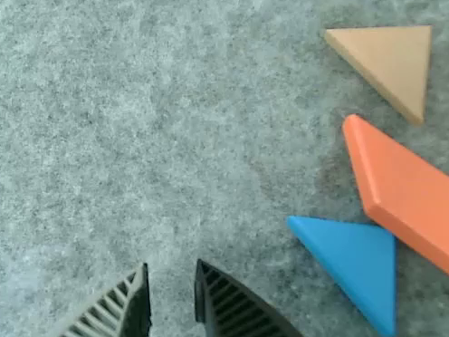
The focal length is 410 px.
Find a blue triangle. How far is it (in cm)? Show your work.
Location: (357, 260)
Endpoints: (336, 280), (391, 234)
Size in the image = sqrt((391 - 336)^2 + (280 - 234)^2) = 72 px
True size: about 2.1 cm
Depth = focal length * true size / size in the image = 410 * 2.1 / 72 = 12.0 cm
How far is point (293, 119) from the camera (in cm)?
13.5
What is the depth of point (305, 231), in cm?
12.3
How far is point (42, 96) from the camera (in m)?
0.15
